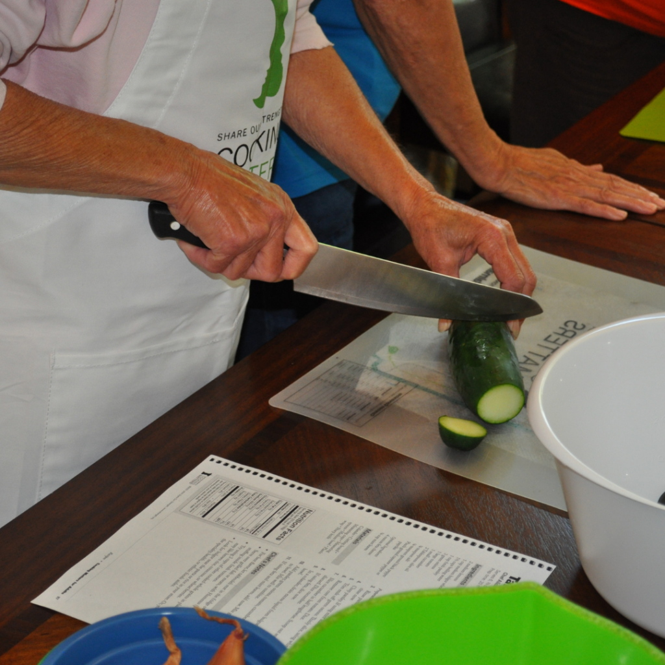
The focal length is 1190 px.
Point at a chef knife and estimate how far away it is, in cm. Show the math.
Pixel: (382, 283)
Endpoints: (150, 225), (539, 312)
Apparent span = sqrt((539 - 150)^2 + (312 - 225)^2) = 399 px
Actual span: about 31.7 cm
Distance from the camera = focal length * actual span / apparent span = 1190 * 31.7 / 399 = 94.5 cm
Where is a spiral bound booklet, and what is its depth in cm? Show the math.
Pixel: (272, 555)
Endpoints: (36, 599), (547, 563)
Apparent span = sqrt((547 - 36)^2 + (599 - 563)^2) = 512 px
Actual span: about 33.2 cm
Distance from the camera = focal length * actual span / apparent span = 1190 * 33.2 / 512 = 77.2 cm
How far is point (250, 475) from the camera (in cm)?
83.4
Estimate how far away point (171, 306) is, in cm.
97.3
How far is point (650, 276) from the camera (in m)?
1.08
